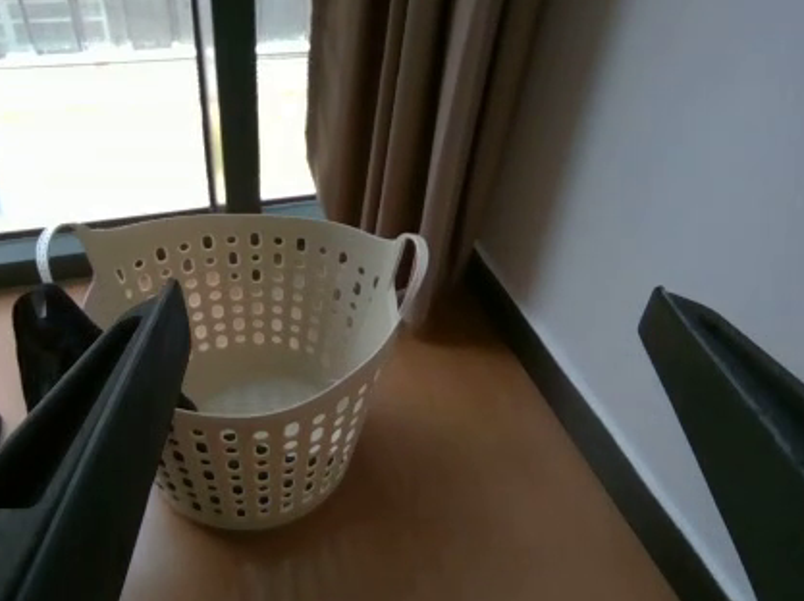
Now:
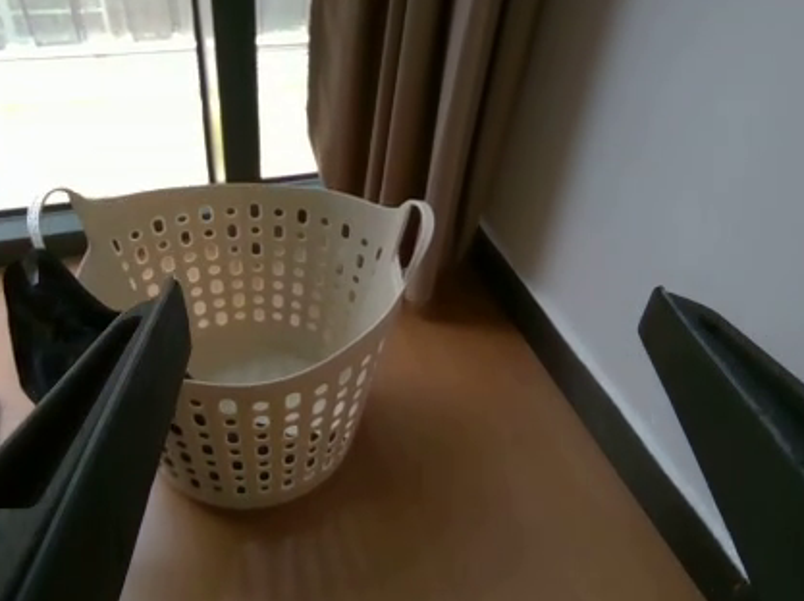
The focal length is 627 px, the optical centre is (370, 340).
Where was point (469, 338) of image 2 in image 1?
[465, 358]
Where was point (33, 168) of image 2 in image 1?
[37, 190]
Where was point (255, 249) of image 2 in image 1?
[255, 275]
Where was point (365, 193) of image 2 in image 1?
[362, 216]
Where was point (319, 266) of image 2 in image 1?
[317, 292]
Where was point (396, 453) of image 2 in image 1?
[392, 475]
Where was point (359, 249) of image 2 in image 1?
[356, 277]
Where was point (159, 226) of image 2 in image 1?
[161, 254]
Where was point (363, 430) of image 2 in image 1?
[359, 454]
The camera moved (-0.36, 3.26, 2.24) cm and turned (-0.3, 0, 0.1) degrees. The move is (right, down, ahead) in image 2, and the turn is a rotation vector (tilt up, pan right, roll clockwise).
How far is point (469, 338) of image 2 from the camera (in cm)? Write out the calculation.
In image 1: (465, 358)
Lens distortion: small
Without the rotation = (465, 358) rotated by (0.3, 0, -0.1) degrees = (465, 355)
Shift in y = 355 - 338 = 17 px
Pixels from centre = 355 - 340 = 15 px
Depth = (focal length * move down - pixels from centre * move ahead) / shift = (627 * 3.26 - 15 * 2.24) / 17 = (2044.02 - 33.6) / 17 = 2010.42 / 17 = 118.3 cm
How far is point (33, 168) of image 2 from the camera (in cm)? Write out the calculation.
In image 1: (37, 190)
Lens distortion: small
Without the rotation = (37, 190) rotated by (0.3, 0, -0.1) degrees = (36, 187)
Shift in y = 187 - 168 = 19 px
Pixels from centre = 187 - 340 = -153 px
Depth = (focal length * move down - pixels from centre * move ahead) / shift = (627 * 3.26 - (-153) * 2.24) / 19 = (2044.02 - (-342.72)) / 19 = 2386.74 / 19 = 125.6 cm
